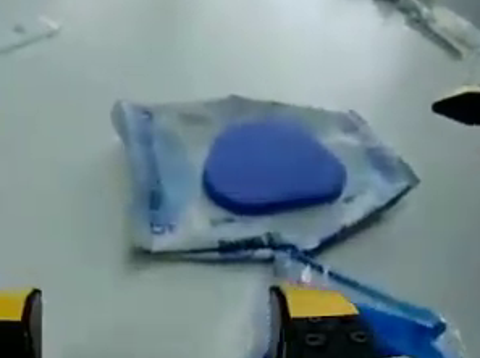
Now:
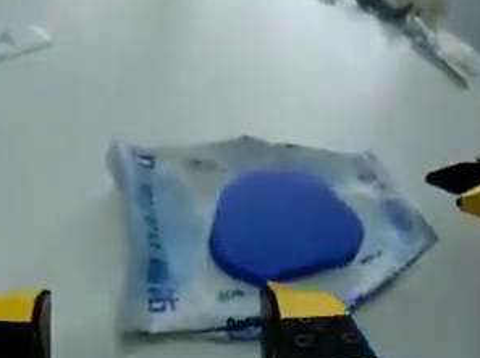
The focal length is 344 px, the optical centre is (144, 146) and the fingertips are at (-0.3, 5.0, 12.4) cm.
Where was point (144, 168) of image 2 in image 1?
[145, 121]
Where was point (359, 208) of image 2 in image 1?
[342, 155]
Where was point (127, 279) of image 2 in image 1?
[130, 210]
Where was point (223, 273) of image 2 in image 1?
[215, 204]
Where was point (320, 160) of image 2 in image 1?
[304, 115]
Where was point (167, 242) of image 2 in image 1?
[165, 180]
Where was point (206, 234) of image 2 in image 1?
[199, 174]
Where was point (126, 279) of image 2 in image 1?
[129, 210]
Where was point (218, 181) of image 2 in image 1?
[210, 132]
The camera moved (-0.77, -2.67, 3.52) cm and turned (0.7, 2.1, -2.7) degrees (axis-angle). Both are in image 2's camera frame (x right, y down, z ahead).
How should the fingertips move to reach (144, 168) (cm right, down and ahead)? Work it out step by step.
Match in image 1: (145, 121)
Lens distortion: small
Without the rotation = (145, 121) rotated by (-0.7, -2.1, 2.7) degrees = (133, 125)
Shift in y = 125 - 168 = -43 px
Pixels from centre = 125 - 146 = -21 px
Depth = (focal length * move down - pixels from centre * move ahead) / shift = (344 * (-2.67) - (-21) * 3.52) / (-43) = (-918.48 - (-73.92)) / (-43) = -844.56 / (-43) = 19.6 cm
Right of the camera = (x - centre x) * depth / focal length = (144 - 144) * 19.6 / 344 = 0.0 cm
Down from the camera = (y - centre y) * depth / focal length = (168 - 146) * 19.6 / 344 = 1.3 cm
From the fingertips = (right, down, depth) - fingertips = (0.0, 1.3, 19.6) - (-0.3, 5.0, 12.4) = (0.3, -3.7, 7.2) cm
Between the fingers? no
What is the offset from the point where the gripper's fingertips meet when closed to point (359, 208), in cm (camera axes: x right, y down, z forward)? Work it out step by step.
Match in image 1: (342, 155)
Lens distortion: too large to triangulate
Depth by eye: about 20.9 cm
Right of the camera: about 15.4 cm
Down from the camera: about 4.5 cm
From the fingertips = (right, down, depth) - fingertips = (15.4, 4.5, 20.9) - (-0.3, 5.0, 12.4) = (15.7, -0.5, 8.5) cm
Between the fingers? no
